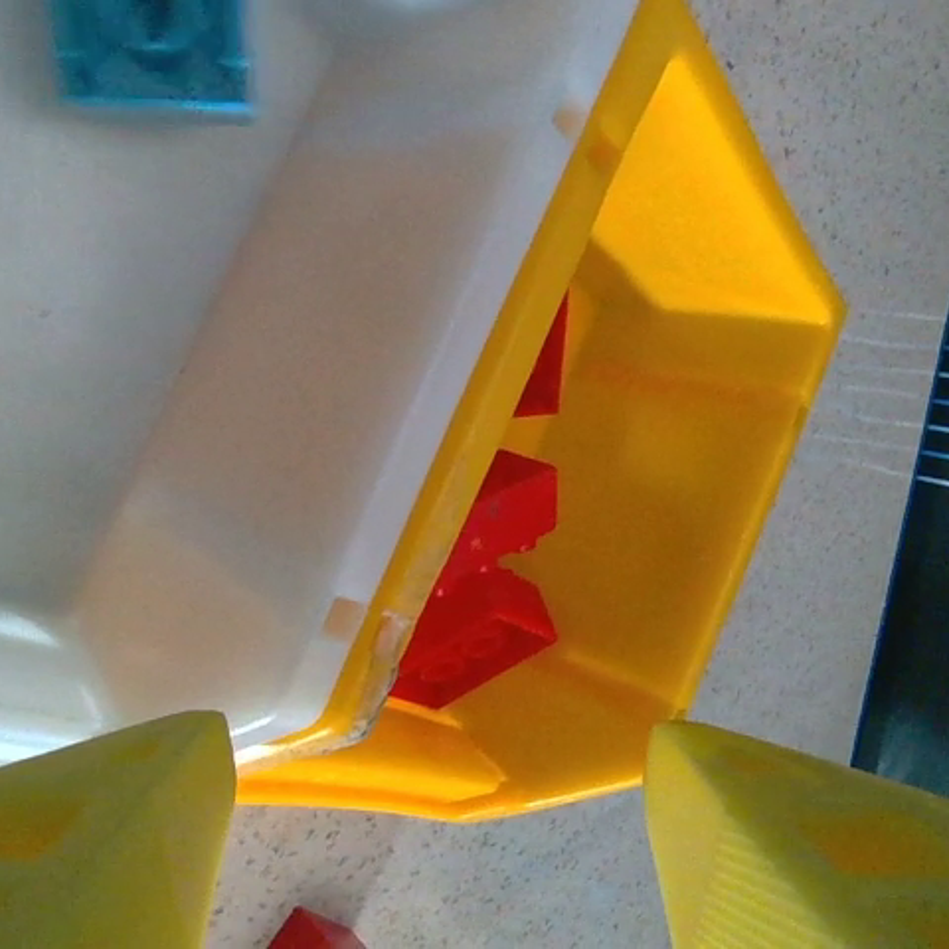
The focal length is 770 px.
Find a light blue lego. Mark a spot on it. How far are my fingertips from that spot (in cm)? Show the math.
Where the fingertips would meet: at (437, 756), depth ≈ 9.3 cm
Light blue lego: at (151, 48), depth ≈ 13.7 cm
Forward = object depth − fingertip depth = 13.7 − 9.3 = 4.4 cm
Right of the fingertips ≈ -5.1 cm
Down from the fingertips ≈ -11.1 cm
Total distance = √(forward² + right² + down²) = √(4.4² + (-5.1)² + (-11.1)²) = 13.0 cm
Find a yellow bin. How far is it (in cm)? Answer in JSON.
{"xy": [726, 238], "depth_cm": 19.5}
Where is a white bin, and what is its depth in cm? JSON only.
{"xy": [93, 396], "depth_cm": 16.1}
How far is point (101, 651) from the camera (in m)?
0.15
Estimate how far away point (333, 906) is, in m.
0.25
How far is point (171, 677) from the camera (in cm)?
13.4
